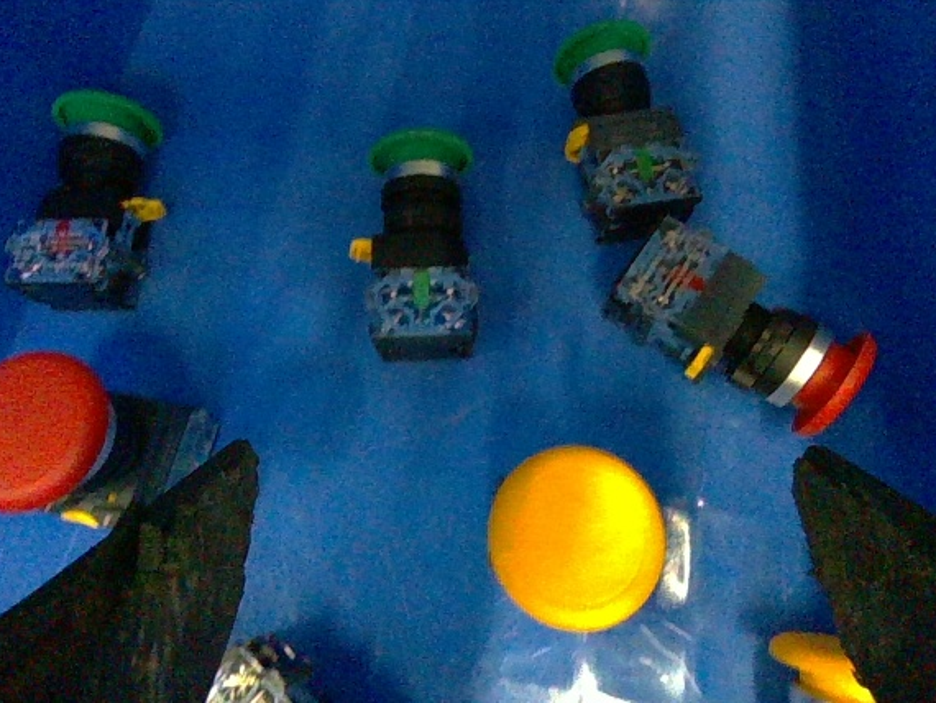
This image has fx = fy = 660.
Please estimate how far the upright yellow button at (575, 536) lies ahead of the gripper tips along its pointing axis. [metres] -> 0.023
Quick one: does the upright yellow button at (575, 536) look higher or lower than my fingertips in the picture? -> Lower.
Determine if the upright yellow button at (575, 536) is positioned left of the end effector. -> No.
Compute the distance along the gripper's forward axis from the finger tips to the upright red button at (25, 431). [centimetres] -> 4.5
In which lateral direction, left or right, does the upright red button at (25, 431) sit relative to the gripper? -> left
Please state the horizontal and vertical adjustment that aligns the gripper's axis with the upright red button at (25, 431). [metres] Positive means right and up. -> (-0.114, -0.032)
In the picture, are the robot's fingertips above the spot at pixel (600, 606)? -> Yes.
